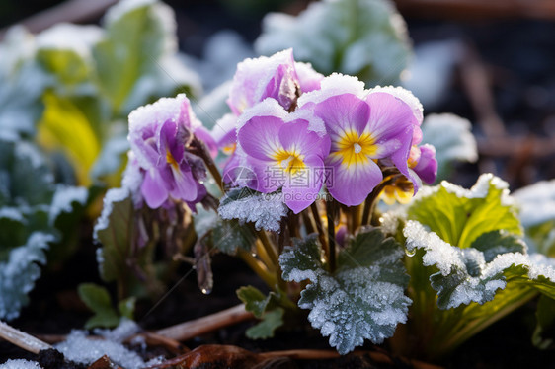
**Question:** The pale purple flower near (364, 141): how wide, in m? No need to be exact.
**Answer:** Close to 0.04 meters.

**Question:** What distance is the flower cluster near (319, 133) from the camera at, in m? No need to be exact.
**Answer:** The flower cluster near (319, 133) sits about 0.31 meters away.

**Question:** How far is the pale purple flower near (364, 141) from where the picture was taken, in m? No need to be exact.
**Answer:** The pale purple flower near (364, 141) sits about 0.33 meters away.

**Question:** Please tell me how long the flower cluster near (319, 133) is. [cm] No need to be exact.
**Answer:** Around 8 centimeters long.

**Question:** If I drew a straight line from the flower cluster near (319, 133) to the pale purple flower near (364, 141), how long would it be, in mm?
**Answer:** Looks like 21 millimeters.

